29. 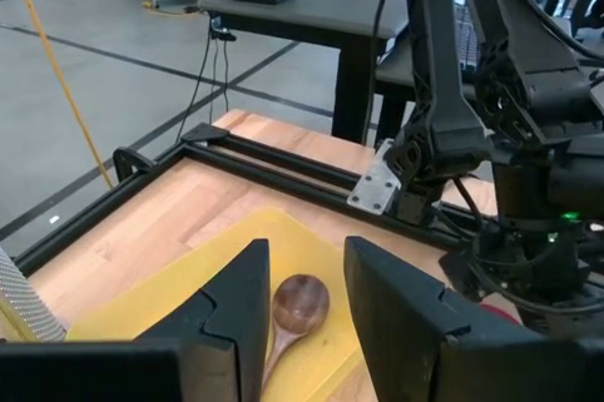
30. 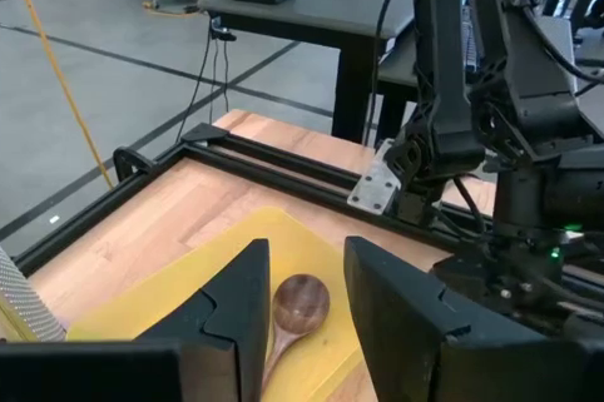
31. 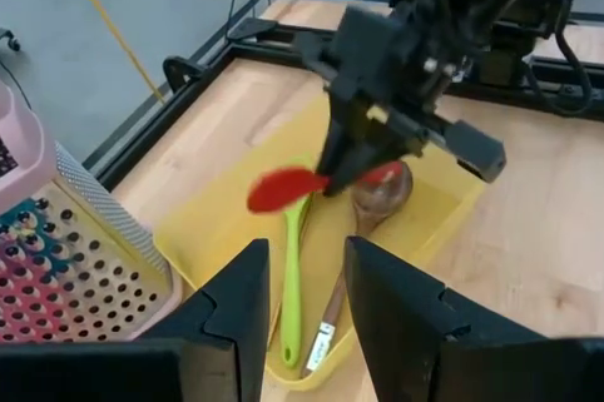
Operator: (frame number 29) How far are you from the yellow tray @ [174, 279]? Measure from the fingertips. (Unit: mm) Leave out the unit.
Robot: 335
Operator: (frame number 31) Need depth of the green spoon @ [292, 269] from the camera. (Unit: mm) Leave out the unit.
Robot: 371
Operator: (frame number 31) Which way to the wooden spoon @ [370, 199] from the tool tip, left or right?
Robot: right
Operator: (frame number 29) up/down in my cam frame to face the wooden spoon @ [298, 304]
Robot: down
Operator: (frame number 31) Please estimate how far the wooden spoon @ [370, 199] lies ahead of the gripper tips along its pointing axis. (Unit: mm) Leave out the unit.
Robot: 267
